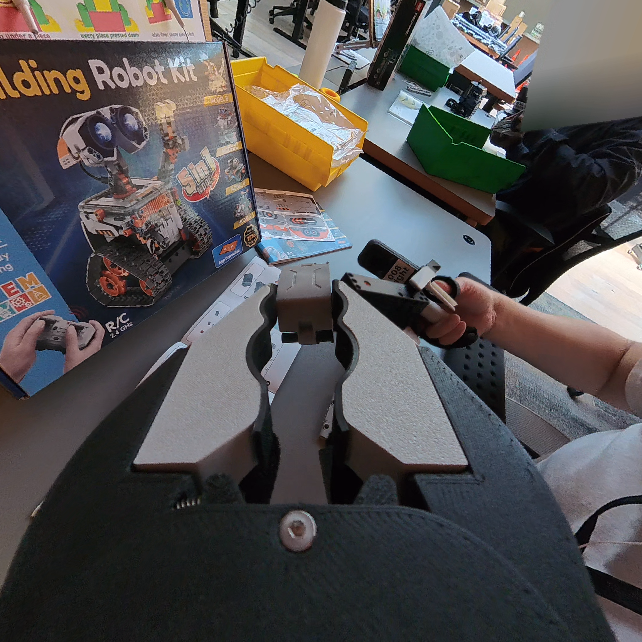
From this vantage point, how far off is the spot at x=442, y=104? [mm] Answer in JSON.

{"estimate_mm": 1392}

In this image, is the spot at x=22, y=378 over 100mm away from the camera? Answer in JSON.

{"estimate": true}

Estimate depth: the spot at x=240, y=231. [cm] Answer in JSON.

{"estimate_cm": 40.3}

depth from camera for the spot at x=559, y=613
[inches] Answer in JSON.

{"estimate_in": 1.9}

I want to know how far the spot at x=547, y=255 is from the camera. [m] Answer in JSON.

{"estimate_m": 1.219}

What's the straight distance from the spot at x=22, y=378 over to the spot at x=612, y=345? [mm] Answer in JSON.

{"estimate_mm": 704}

